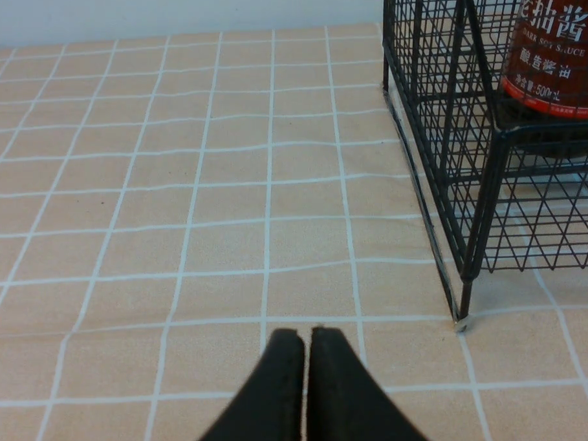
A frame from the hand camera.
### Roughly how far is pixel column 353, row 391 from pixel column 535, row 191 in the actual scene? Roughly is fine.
322 mm

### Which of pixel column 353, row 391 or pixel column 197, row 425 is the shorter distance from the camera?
pixel column 353, row 391

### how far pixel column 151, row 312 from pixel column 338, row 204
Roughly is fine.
139 mm

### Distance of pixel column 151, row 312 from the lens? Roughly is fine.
318 mm

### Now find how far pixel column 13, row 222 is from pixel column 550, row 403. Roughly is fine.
331 mm

